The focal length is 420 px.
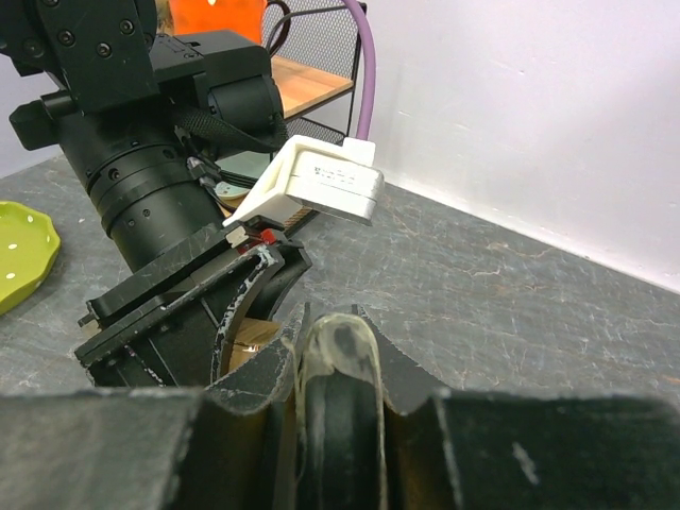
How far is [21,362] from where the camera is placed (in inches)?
13.87

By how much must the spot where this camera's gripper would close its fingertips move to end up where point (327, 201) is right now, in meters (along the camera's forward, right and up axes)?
(0.043, -0.003, 0.046)

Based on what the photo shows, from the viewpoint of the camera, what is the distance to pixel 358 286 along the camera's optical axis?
1.558 ft

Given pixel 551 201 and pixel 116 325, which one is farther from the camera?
pixel 551 201

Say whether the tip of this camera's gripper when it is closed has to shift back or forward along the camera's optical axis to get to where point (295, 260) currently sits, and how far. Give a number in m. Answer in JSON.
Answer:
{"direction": "forward", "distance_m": 0.081}

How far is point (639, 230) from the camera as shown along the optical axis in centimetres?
55.2

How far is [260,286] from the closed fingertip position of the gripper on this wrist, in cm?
5.3

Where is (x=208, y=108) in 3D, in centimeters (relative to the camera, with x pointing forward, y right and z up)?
(22.3, -7.0, 7.9)

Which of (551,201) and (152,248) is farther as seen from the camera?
(551,201)

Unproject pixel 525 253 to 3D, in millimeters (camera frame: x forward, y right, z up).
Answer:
(564, 255, 4)

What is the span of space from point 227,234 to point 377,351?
4.23 inches

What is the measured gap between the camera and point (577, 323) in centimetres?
47.5

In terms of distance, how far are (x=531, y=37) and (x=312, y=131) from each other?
0.950 feet

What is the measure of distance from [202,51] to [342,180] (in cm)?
10.7

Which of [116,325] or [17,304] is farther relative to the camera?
[17,304]

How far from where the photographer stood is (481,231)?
0.590 metres

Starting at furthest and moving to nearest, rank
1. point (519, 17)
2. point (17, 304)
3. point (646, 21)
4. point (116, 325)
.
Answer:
point (519, 17), point (646, 21), point (17, 304), point (116, 325)

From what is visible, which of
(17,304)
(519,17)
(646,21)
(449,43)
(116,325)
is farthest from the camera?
(449,43)

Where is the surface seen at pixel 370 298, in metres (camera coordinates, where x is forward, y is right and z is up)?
(0.464, 0.036, -0.047)

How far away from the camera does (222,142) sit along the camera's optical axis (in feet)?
0.760

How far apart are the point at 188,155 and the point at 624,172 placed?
0.539 metres

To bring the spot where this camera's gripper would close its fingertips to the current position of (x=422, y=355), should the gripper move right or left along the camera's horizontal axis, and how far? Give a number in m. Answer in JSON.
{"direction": "right", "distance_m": 0.086}

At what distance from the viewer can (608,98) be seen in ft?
1.605

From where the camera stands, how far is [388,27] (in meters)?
0.559

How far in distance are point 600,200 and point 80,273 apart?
0.645 m

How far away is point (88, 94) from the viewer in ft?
0.575

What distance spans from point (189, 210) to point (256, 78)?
93 mm
